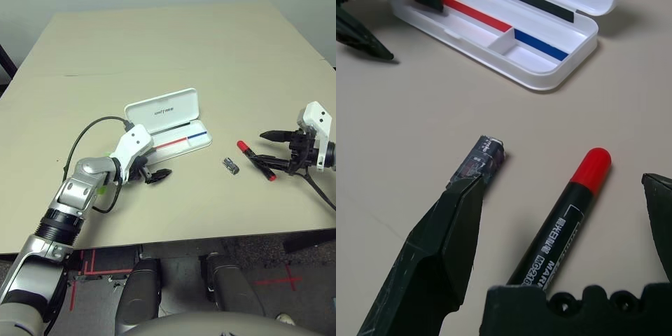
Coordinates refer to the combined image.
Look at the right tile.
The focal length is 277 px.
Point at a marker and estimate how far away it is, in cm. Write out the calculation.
Position in the image: (563, 224)
Opposite edges: (549, 212), (577, 229)
Span in the image = √((577 − 549)² + (229 − 212)²) = 33 px
Actual span ≈ 1.8 cm
Distance from the camera = focal length × actual span ÷ span in the image = 277 × 1.8 ÷ 33 = 15.1 cm
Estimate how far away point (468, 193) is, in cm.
10.0
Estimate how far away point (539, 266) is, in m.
0.136
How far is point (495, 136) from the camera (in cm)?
19.3
